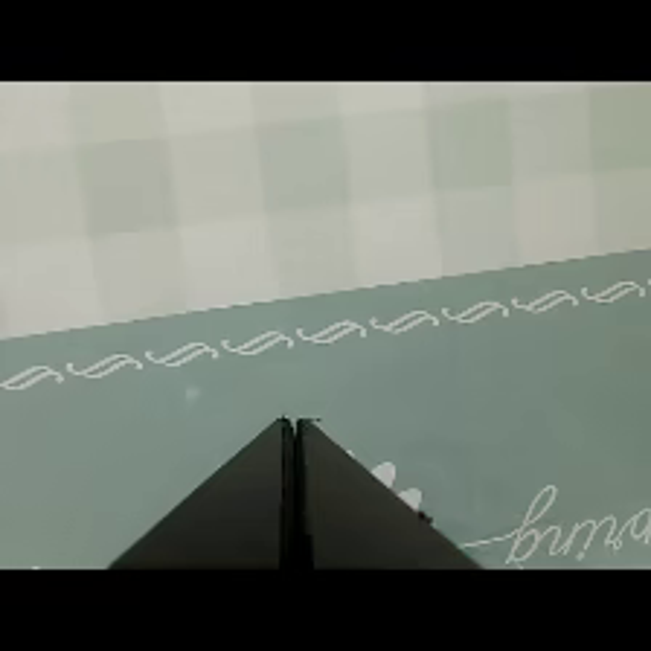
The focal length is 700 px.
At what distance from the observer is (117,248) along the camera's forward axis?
31.0cm

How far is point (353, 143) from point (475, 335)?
107 mm

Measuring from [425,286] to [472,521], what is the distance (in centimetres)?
11.9

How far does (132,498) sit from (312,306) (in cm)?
12.2

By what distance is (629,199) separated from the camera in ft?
1.112

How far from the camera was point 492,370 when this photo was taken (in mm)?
338

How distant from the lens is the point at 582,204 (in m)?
0.336

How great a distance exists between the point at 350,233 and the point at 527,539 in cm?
17.6

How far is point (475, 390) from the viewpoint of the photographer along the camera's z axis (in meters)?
0.338

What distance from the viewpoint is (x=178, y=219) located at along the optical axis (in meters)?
0.312

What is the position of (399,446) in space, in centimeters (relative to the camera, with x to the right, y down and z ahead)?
(4.6, 5.2, 33.6)

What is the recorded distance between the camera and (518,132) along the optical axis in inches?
12.94

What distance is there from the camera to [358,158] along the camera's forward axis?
12.58 inches

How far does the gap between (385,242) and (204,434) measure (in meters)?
0.123

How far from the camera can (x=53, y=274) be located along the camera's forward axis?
0.308 metres

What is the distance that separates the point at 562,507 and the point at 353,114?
0.217 m

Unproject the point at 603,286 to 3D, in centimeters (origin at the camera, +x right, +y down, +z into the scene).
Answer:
(14.7, -2.5, 34.1)

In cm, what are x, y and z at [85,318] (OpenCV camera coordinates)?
(-9.7, -0.8, 31.2)
